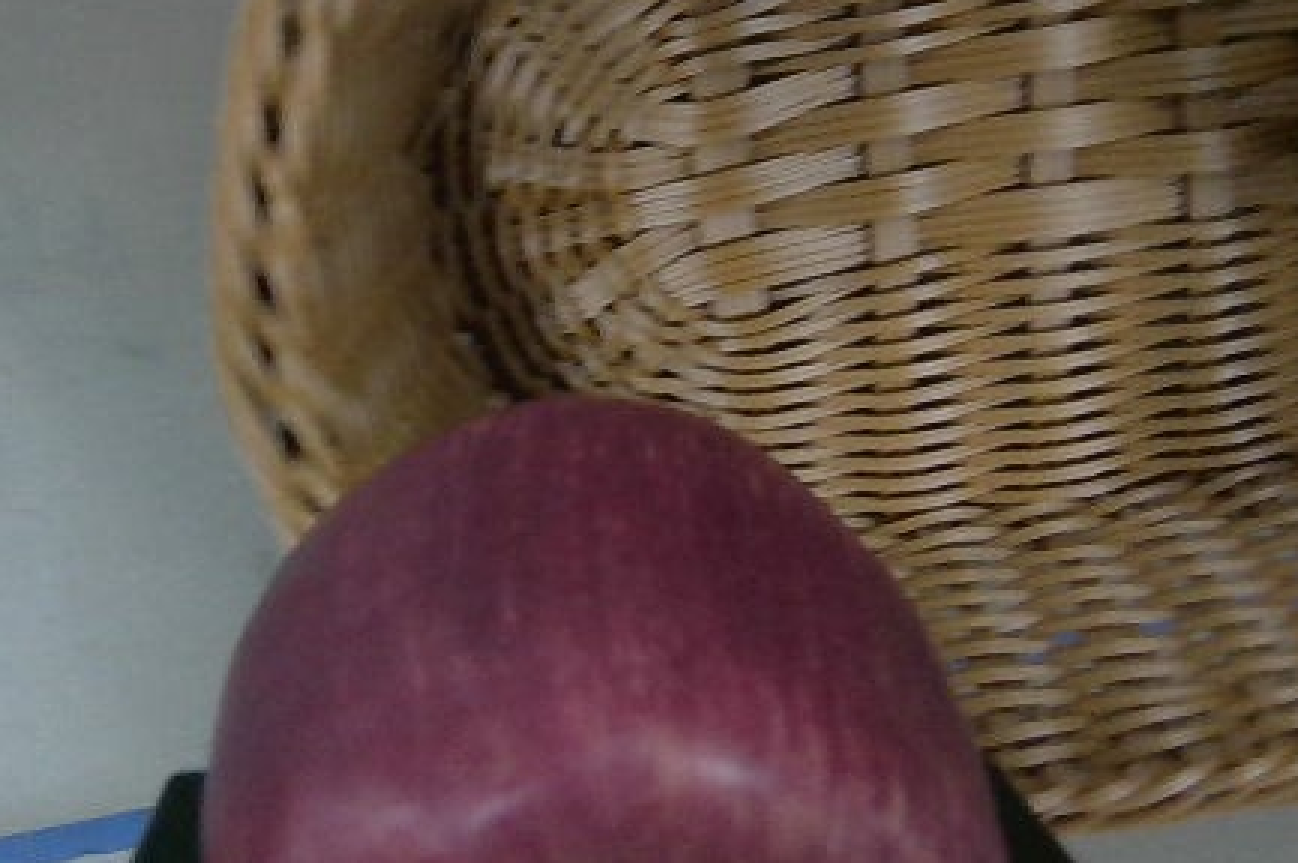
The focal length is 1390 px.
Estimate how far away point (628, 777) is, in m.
0.123
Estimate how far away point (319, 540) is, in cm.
15.6
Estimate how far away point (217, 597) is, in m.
0.313
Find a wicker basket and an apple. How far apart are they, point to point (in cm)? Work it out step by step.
Wicker basket: at (816, 22), depth ≈ 27.3 cm
Apple: at (598, 753), depth ≈ 12.4 cm
Gap in the image plane ≈ 11.2 cm
Depth gap = 27.3 − 12.4 = 14.9 cm
Straight-line distance = √(gap in the image plane² + depth gap²) = √(11.2² + 14.9²) = 18.6 cm
